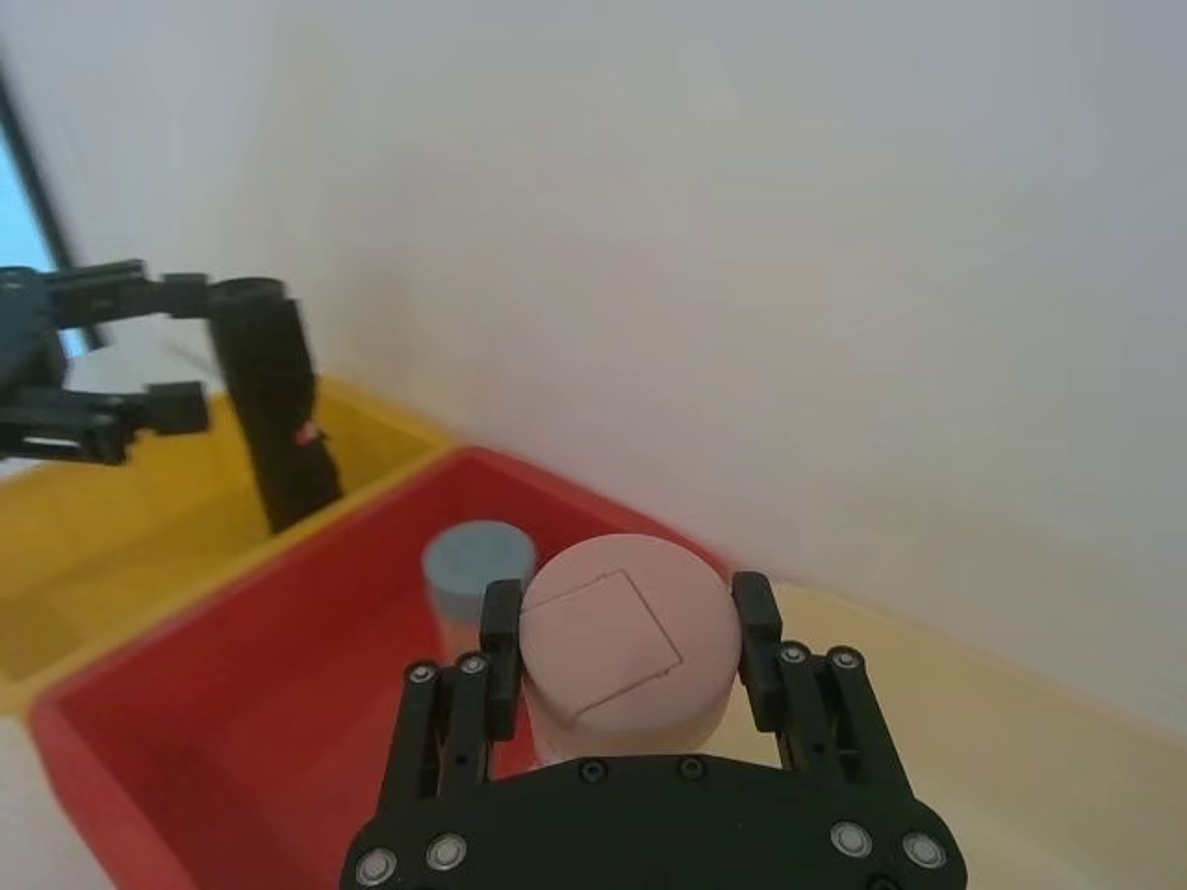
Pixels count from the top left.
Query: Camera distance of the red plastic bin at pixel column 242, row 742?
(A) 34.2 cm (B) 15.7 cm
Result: (A)
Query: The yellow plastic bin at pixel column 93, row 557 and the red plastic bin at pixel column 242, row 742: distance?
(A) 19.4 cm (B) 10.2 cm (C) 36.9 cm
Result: (A)
